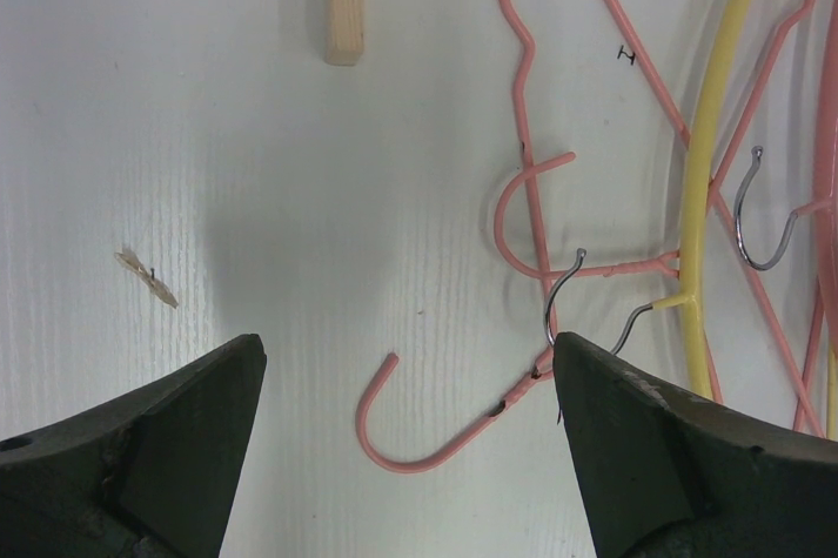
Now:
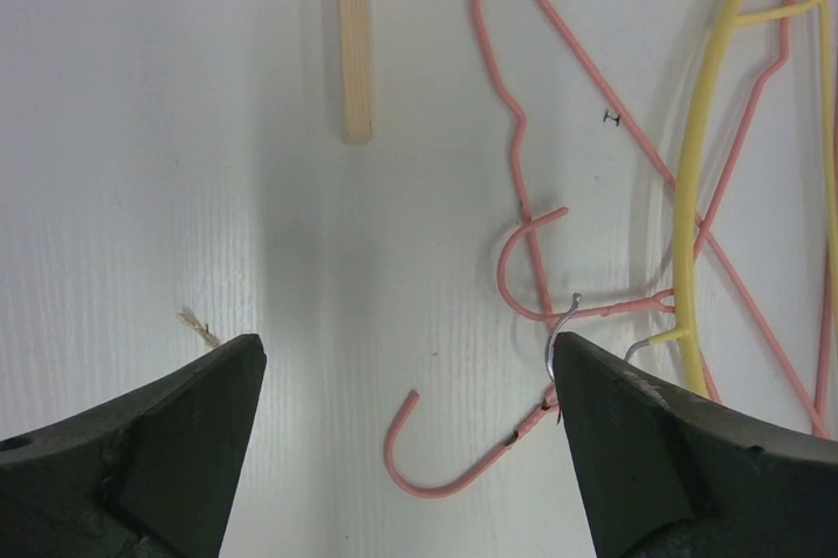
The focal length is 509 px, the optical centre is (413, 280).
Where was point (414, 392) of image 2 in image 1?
[393, 356]
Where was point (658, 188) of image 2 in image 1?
[669, 139]
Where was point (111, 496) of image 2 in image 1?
on the gripper
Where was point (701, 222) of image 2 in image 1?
[711, 180]
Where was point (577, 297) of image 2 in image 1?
[582, 253]
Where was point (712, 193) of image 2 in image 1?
[724, 148]
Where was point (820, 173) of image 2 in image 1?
[832, 134]
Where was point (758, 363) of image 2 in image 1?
[754, 333]
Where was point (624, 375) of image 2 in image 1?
on the gripper
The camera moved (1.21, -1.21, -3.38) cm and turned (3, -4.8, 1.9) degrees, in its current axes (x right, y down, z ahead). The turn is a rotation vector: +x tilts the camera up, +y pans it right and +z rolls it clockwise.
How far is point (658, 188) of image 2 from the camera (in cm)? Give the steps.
Match in image 1: (669, 139)
Lens distortion: small
With the camera's turn undone = (669, 139) rotated by (-3, 4.8, -1.9) degrees = (716, 152)
Disparity in x = 716 - 658 = 58 px
Pixels from centre = 716 - 413 = 303 px
Depth = (focal length × move right - pixels from centre × move ahead) / disparity = (509 × 1.21 - 303 × (-3.38)) / 58 = (615.89 - (-1024.14)) / 58 = 1640.03 / 58 = 28.3 cm
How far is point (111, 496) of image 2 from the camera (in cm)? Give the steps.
Match in image 1: it moves with the camera, so can't triangulate
Depth ≈ 7.3 cm
